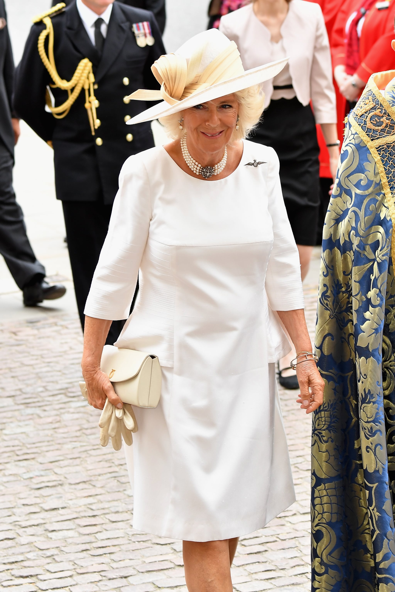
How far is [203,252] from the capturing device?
496 centimetres

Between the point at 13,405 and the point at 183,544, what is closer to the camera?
the point at 183,544

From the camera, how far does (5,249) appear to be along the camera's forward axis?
1322 cm

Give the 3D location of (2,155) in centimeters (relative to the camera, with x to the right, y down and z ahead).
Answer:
(-141, -102, 1330)

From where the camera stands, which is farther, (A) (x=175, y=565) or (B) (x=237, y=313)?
(A) (x=175, y=565)

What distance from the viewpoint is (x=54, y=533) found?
277 inches

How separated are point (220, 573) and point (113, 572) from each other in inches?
55.0

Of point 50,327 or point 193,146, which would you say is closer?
point 193,146

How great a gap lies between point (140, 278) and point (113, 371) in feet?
0.98

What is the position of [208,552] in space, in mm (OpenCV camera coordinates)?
(29, 712, 5121)

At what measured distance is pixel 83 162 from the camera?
9258 mm

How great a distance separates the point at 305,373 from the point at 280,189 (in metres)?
0.54

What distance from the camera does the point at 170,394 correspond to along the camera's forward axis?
5.13 metres

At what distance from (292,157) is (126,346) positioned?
4.43 meters

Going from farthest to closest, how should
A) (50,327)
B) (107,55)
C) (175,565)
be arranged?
1. (50,327)
2. (107,55)
3. (175,565)

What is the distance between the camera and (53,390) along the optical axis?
10062 millimetres

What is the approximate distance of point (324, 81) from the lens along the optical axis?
9.48 m

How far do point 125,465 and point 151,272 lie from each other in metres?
3.22

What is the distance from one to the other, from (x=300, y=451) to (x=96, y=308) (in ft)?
11.0

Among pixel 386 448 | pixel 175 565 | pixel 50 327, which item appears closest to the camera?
pixel 386 448

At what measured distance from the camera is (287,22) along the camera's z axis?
9.27 meters

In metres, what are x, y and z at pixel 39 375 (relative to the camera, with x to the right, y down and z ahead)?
(-0.91, 0.46, 10.55)

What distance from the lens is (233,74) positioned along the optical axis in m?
4.97
